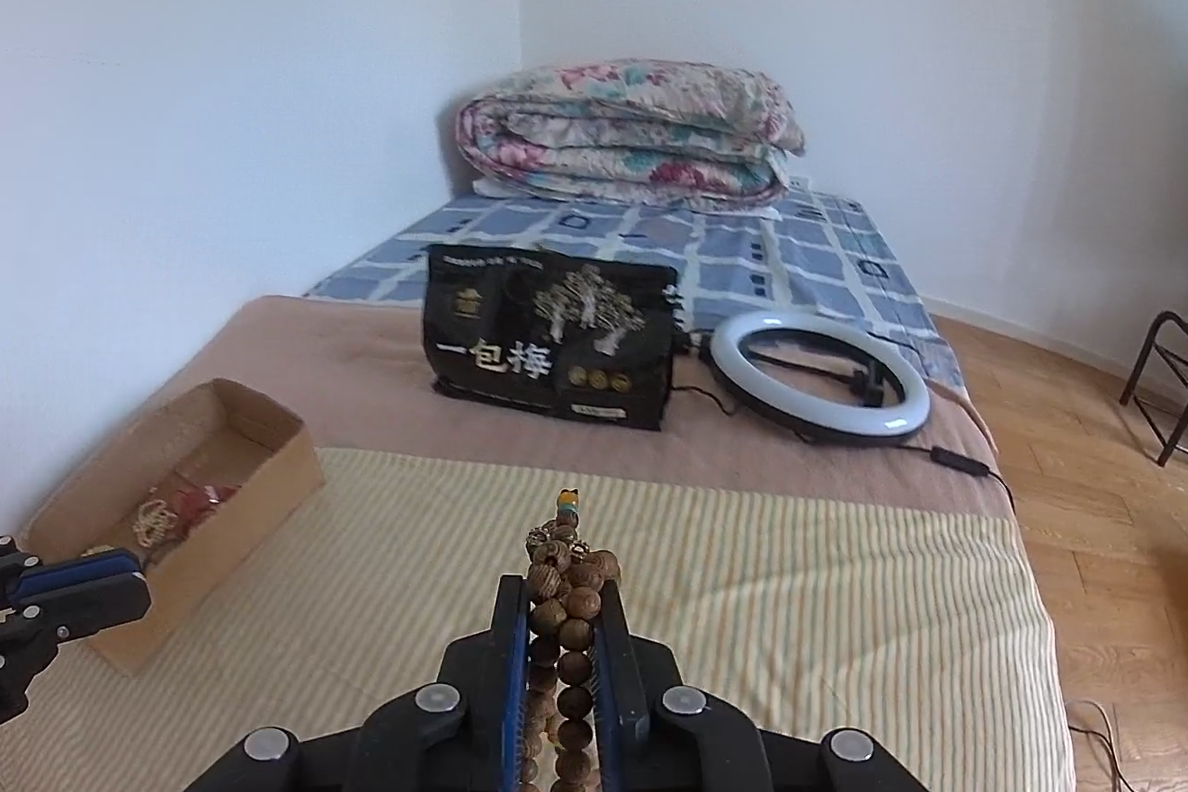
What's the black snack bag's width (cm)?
14.8 cm
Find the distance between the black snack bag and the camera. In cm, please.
49.6 cm
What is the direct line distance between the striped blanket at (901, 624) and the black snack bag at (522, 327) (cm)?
40.1 cm
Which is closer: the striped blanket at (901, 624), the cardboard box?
The striped blanket
